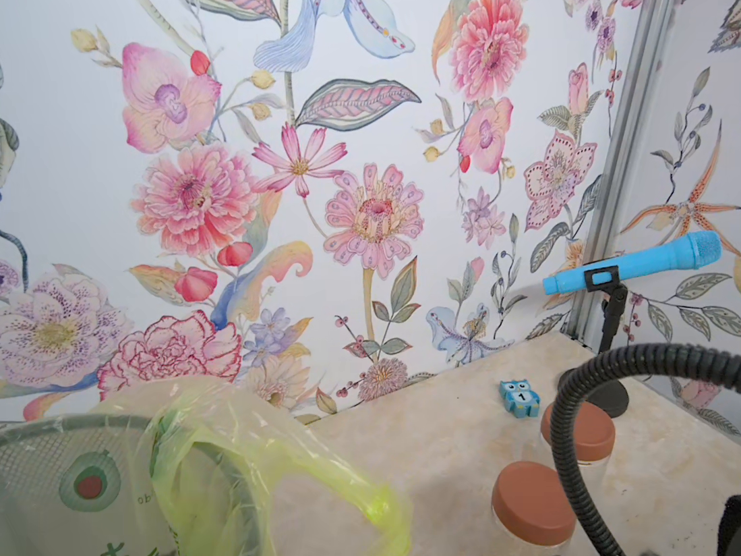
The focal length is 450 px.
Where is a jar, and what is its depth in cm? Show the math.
Location: (534, 519)
Opposite edges: (493, 526), (570, 537)
Size in pixels = √((570 - 493)² + (537 - 526)²) = 78 px
Real size ≈ 7.2 cm
Distance = focal length · real size / size in pixels = 450 · 7.2 / 78 = 41.5 cm
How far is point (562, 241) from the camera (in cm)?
84.8
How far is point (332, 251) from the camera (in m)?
0.591
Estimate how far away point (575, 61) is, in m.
0.686
